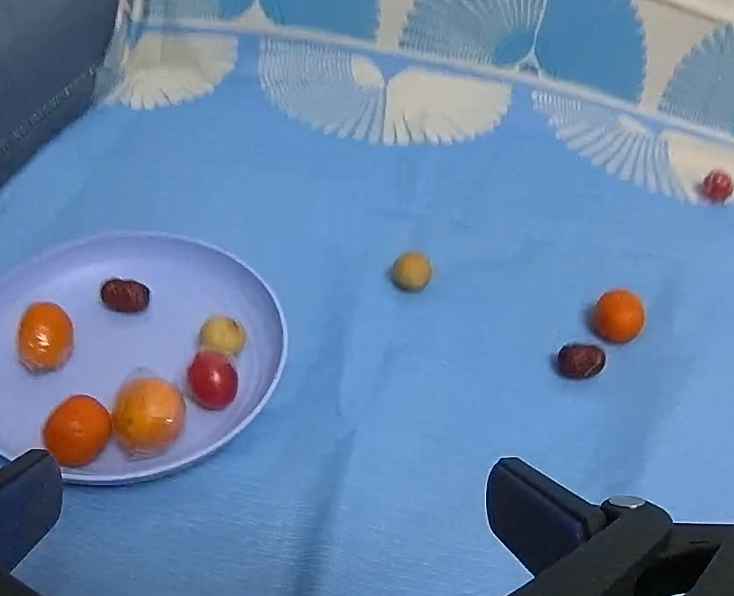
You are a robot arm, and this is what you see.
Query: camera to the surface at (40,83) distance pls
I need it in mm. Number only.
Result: 533
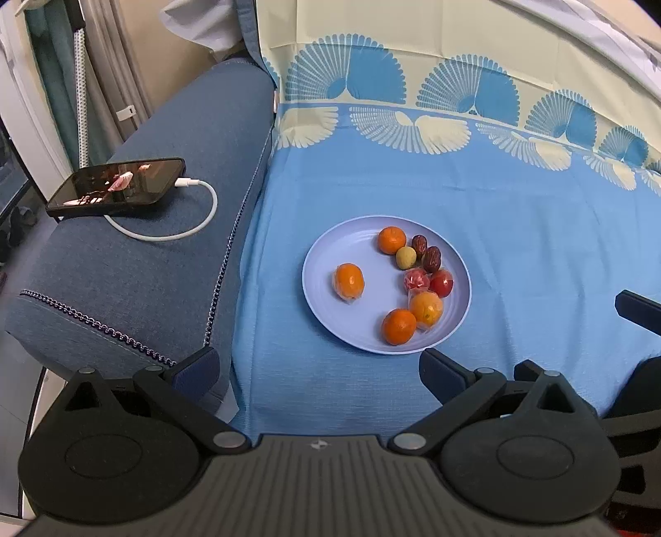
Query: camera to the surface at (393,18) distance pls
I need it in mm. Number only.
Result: 466
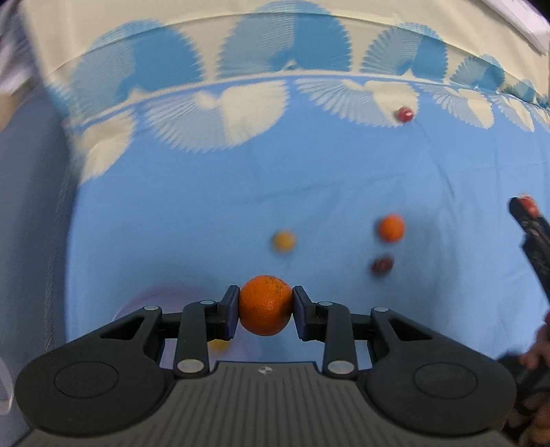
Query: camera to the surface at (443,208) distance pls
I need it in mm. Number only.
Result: 341
